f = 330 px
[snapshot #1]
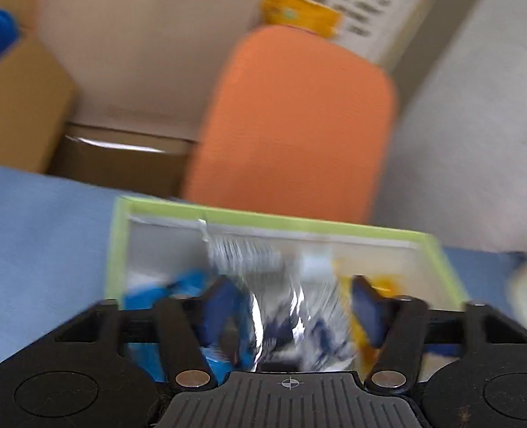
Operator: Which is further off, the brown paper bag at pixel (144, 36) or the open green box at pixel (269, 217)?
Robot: The brown paper bag lies farther out.
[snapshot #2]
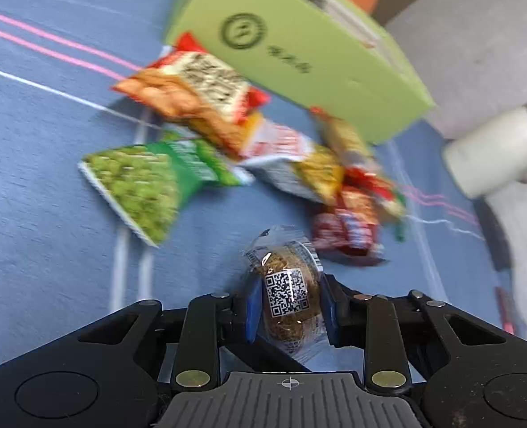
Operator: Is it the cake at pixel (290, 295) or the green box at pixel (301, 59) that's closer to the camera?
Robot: The cake, by the look of it.
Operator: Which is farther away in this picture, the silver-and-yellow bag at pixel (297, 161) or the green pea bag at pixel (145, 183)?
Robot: The silver-and-yellow bag is deeper.
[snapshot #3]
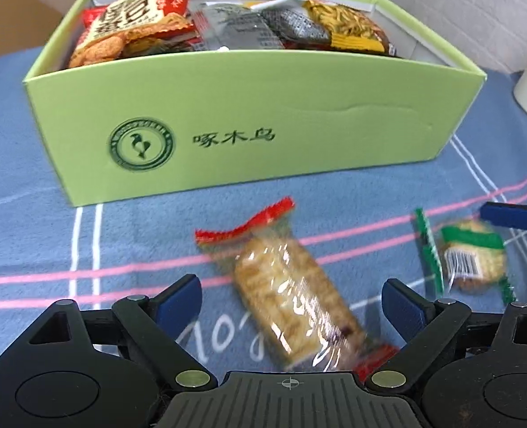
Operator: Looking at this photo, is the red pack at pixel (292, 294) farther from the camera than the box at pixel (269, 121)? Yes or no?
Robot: no
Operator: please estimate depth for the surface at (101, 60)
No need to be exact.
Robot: It's 6 in away.
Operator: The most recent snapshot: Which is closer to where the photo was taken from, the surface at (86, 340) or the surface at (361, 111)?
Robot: Pretty sure it's the surface at (86, 340).
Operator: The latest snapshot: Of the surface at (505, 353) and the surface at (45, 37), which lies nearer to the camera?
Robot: Should be the surface at (505, 353).
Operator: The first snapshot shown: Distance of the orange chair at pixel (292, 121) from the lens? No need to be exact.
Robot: I'd say 23 in.
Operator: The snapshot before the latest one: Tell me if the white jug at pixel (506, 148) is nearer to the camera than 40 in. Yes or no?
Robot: yes
